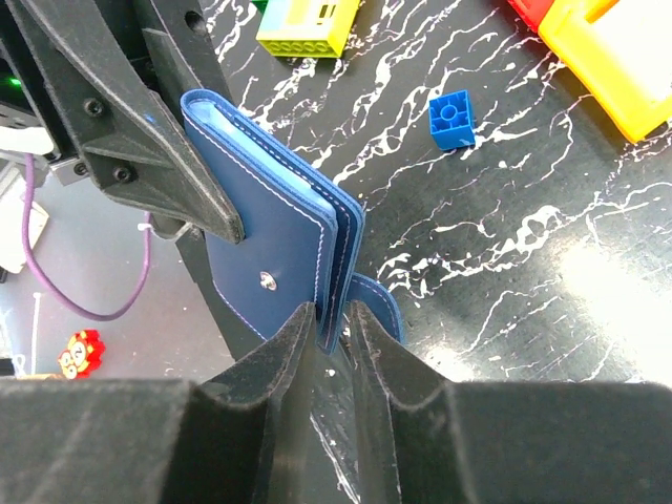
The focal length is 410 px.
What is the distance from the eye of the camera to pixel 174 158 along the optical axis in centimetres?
14.3

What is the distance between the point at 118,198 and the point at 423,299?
0.264 metres

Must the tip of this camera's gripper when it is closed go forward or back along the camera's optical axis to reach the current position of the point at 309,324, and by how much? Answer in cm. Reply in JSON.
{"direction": "back", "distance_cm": 3.0}

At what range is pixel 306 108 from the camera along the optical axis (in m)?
0.456

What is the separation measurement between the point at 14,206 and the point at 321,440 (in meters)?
0.632

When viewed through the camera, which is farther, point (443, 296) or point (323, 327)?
point (443, 296)

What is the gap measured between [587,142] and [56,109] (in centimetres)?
35.6

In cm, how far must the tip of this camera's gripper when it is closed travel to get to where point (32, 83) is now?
14.8

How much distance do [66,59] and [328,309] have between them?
13.3 cm

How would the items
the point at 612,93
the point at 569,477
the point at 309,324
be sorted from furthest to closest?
the point at 612,93, the point at 309,324, the point at 569,477

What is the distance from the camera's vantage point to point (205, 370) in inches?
18.35

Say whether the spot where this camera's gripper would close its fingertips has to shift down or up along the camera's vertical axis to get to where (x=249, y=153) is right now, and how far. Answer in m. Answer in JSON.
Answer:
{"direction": "up", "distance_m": 0.051}

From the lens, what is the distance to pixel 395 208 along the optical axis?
39.2 centimetres

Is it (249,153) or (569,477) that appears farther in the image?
(249,153)

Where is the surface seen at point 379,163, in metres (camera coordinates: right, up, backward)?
(0.042, 0.092, -0.406)

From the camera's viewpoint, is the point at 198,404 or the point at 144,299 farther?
the point at 144,299

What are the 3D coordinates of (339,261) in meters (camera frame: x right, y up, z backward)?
(0.001, -0.002, -0.131)

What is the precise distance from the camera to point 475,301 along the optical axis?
0.347 meters

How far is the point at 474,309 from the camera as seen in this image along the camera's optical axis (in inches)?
13.65

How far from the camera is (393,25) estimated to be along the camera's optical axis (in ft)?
1.384

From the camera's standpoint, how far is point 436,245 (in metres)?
0.369

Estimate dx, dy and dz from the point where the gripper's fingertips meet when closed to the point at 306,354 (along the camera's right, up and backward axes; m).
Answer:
(-0.006, -0.005, 0.047)

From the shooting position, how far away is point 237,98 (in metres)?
0.505

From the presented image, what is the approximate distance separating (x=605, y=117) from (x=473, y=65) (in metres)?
0.122

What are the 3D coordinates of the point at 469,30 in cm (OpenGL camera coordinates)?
(12.6, 21.2, -38.5)

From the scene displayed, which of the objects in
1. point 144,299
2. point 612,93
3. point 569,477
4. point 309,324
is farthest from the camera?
point 144,299

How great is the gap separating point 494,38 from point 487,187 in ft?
0.464
